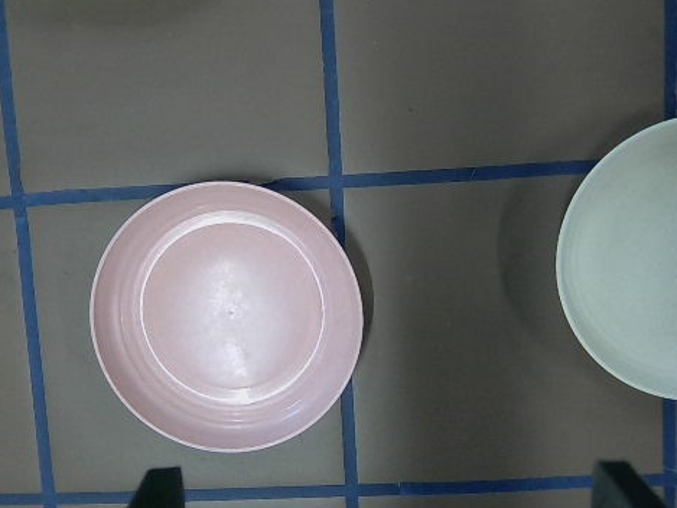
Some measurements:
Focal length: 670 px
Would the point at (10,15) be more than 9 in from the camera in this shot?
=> yes
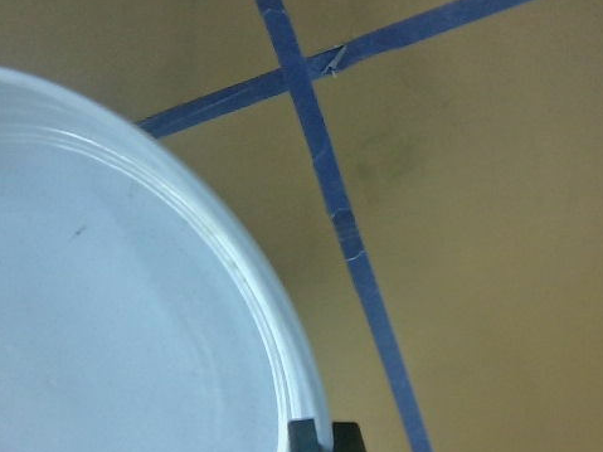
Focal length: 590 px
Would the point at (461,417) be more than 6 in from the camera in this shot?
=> yes
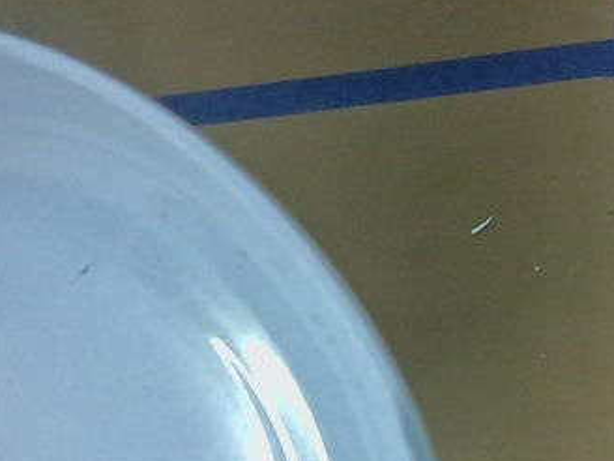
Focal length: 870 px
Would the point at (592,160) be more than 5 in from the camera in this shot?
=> yes
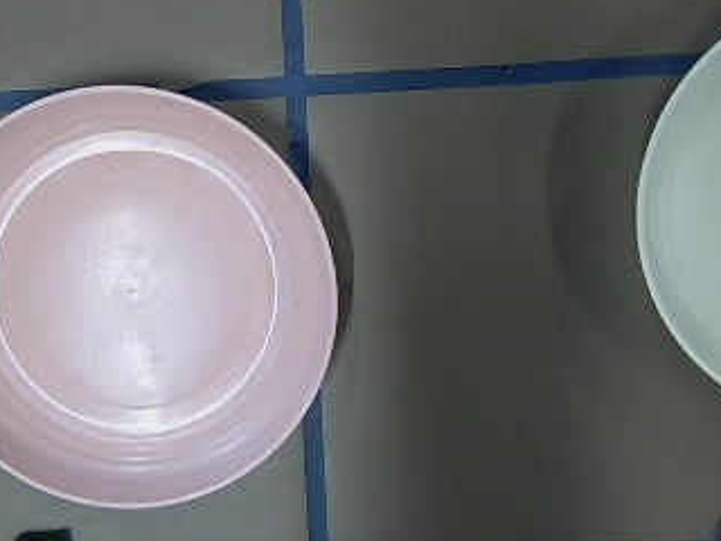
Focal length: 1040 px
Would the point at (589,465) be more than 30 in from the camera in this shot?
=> no
